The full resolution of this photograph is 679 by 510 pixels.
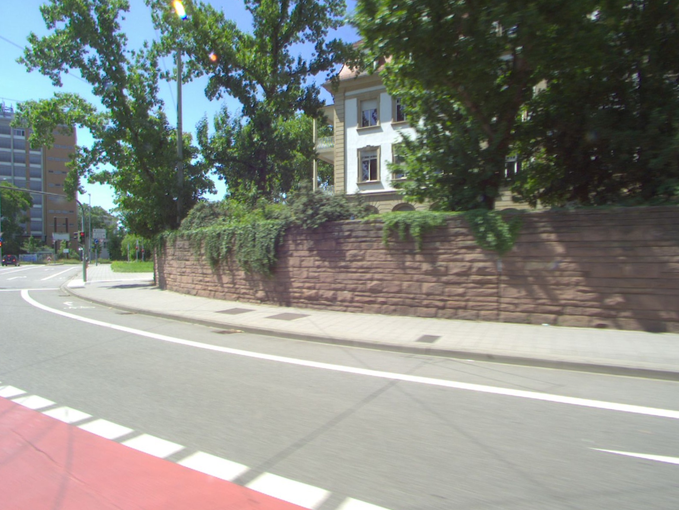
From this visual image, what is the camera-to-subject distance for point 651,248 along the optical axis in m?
8.53

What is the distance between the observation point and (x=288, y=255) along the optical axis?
12.6m

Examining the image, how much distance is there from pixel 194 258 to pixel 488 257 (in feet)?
36.1

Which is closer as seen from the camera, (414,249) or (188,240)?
(414,249)

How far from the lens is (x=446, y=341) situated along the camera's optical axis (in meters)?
7.95

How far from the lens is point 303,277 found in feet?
40.5

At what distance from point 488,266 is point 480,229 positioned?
82 cm

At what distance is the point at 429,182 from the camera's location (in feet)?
48.8

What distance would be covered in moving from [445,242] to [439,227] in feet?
1.18

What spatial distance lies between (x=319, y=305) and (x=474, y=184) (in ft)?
18.0

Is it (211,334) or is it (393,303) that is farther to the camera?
(393,303)

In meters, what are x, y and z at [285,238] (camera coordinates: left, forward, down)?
(1.62, 12.68, -0.46)

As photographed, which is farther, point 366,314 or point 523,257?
point 366,314

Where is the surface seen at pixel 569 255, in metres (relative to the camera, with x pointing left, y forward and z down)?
(-4.81, 9.09, 0.01)

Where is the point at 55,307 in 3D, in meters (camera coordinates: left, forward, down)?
(9.31, 13.45, 1.66)

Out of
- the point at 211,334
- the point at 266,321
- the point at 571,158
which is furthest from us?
the point at 571,158

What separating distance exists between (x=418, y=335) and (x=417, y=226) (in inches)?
115

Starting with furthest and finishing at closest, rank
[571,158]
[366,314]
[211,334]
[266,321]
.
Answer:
1. [571,158]
2. [366,314]
3. [266,321]
4. [211,334]

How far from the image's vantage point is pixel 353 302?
37.6ft

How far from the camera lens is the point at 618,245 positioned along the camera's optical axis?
8746 millimetres

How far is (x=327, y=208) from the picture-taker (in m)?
11.8

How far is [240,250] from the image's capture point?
13790 mm

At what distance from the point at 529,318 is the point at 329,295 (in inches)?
198
